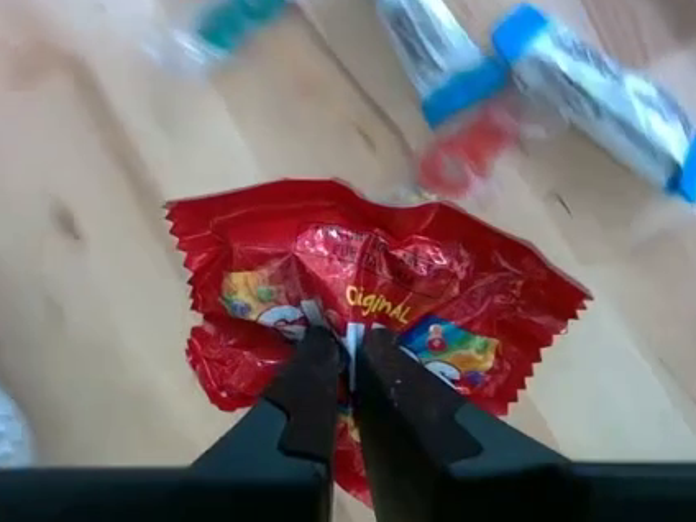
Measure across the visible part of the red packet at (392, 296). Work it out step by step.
Real size: about 8.6 cm
Endpoints: (191, 294), (585, 299)
Apparent size = sqrt((585 - 191)^2 + (299 - 294)^2) = 394 px
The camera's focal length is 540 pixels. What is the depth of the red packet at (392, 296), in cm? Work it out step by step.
Distance from the camera = focal length * real size / apparent size = 540 * 8.6 / 394 = 11.8 cm
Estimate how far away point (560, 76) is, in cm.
19.3
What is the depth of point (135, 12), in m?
0.245
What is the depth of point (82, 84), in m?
0.250
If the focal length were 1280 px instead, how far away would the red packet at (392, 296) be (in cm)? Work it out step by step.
Distance from the camera = focal length * real size / apparent size = 1280 * 8.6 / 394 = 27.9 cm
